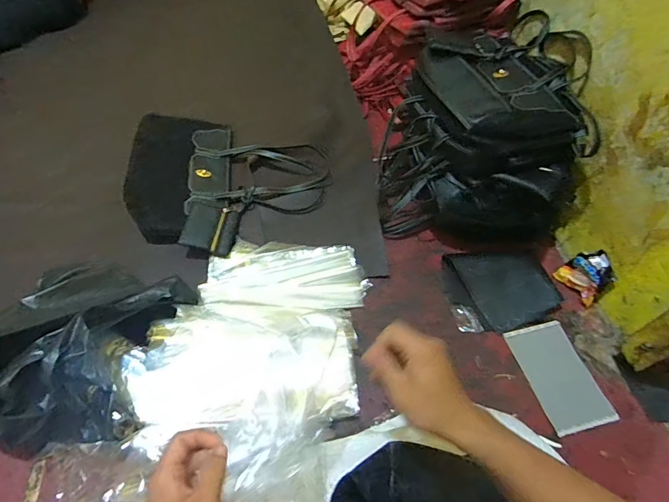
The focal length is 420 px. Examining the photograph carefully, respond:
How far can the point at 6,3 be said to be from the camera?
1.389m

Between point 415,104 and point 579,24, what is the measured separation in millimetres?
385

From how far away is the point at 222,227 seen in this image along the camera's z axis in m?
0.945

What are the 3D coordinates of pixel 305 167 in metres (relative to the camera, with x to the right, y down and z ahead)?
(-0.075, -0.217, 1.096)

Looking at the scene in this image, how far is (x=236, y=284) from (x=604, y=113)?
0.852 metres

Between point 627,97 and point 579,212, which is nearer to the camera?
point 627,97

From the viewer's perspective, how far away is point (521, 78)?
0.956 m

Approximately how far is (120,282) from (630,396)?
1023mm

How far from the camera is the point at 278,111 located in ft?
4.707

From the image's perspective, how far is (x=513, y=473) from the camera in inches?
14.88

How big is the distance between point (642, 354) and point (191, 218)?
956 mm

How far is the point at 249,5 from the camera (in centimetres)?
171.1

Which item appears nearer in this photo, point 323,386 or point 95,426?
point 95,426

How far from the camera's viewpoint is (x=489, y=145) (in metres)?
0.843

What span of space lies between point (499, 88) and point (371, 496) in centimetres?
83.8

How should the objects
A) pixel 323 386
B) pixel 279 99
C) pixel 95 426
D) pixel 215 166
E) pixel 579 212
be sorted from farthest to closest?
1. pixel 279 99
2. pixel 215 166
3. pixel 579 212
4. pixel 323 386
5. pixel 95 426

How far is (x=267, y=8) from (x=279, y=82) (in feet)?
1.459

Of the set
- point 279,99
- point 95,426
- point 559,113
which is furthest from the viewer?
point 279,99

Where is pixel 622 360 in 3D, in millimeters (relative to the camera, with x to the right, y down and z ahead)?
(593, 226, 865)

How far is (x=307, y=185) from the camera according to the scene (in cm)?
105.6

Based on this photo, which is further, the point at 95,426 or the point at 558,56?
the point at 558,56

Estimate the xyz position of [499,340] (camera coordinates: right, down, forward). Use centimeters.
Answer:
(34.0, 18.5, 86.4)

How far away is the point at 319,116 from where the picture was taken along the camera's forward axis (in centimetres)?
136.9
